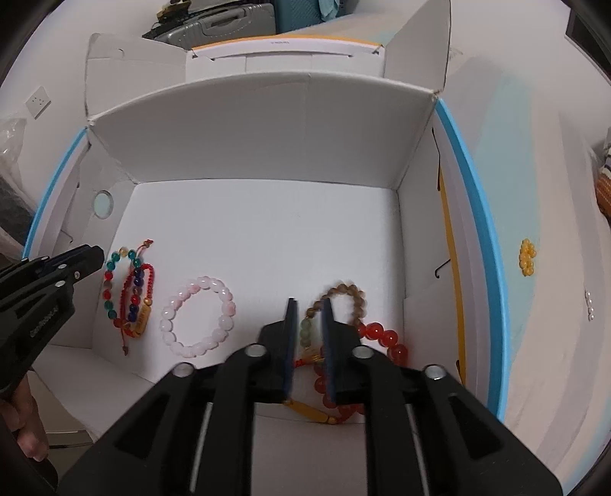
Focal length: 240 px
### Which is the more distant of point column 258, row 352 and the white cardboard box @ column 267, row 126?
Comparing the white cardboard box @ column 267, row 126 and point column 258, row 352, the more distant object is the white cardboard box @ column 267, row 126.

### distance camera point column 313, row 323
The z-distance from the camera to point column 313, row 323 is 7.0 inches.

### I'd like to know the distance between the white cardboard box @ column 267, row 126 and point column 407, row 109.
A string stretched from the white cardboard box @ column 267, row 126 to point column 407, row 109 would measure 4.4 inches.

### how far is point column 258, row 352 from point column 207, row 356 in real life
Measured in 3D, the distance from point column 207, row 356 to point column 258, row 352 is 5.0 inches.

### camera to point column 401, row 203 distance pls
The distance between the lens and point column 401, row 203 is 8.4 inches.

